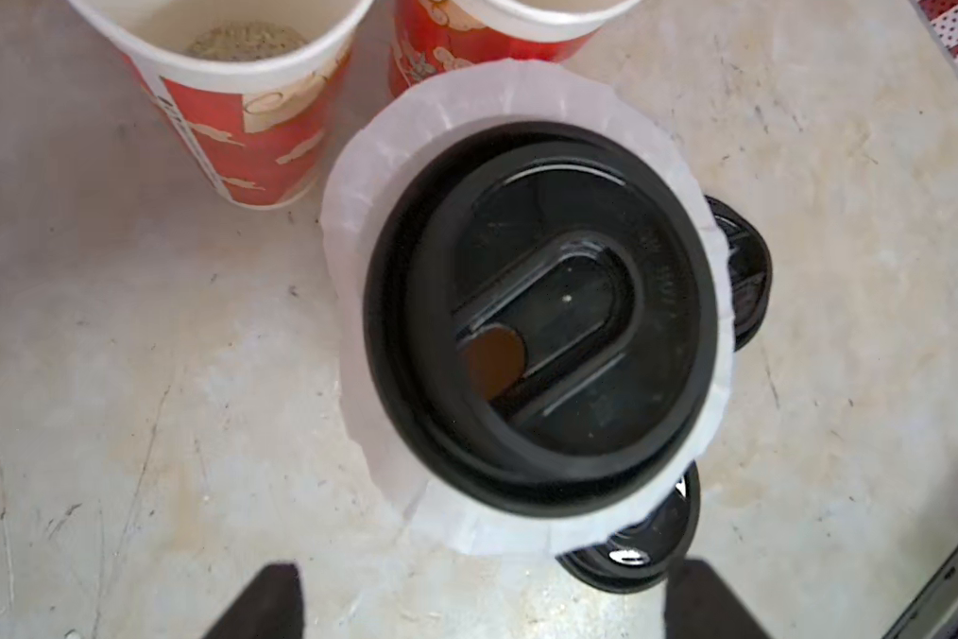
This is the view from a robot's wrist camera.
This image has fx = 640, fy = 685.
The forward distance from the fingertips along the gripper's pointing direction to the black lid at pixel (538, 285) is 64 millimetres.
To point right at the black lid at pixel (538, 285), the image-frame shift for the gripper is up.
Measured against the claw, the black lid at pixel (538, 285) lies right.
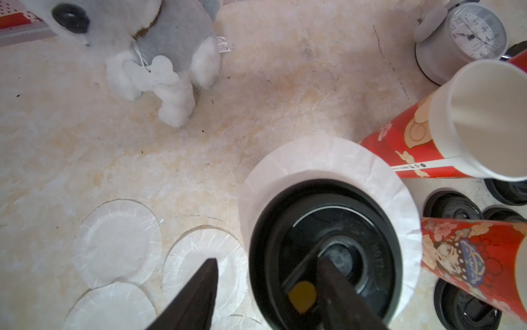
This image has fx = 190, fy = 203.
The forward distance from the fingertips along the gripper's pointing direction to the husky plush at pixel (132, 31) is 132 millimetres.
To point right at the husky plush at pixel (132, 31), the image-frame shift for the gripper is up.
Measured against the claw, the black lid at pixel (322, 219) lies right.
